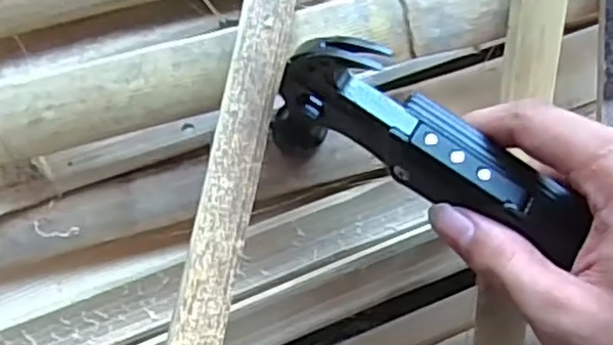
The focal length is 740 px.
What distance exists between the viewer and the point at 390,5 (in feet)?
0.931

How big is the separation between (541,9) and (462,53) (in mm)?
42

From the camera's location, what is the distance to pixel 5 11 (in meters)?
0.298

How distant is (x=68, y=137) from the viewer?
0.964 feet

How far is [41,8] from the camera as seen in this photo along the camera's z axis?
0.984 ft

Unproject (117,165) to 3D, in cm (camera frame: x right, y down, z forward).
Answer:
(-7.5, -0.2, 30.9)

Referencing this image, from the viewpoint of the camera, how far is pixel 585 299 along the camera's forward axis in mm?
225

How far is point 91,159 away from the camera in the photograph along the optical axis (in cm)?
31.0

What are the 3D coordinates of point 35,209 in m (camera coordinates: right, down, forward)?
(-0.107, 0.016, 0.311)

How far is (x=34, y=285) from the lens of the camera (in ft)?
1.062

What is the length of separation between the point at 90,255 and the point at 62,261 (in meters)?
0.011

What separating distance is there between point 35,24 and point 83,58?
0.067 feet

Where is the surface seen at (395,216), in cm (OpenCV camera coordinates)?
(3.9, 1.9, 31.9)

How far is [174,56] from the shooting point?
28.7 centimetres

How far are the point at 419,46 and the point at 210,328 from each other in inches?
5.15

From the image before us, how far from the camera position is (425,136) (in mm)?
258

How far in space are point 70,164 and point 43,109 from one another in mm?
29
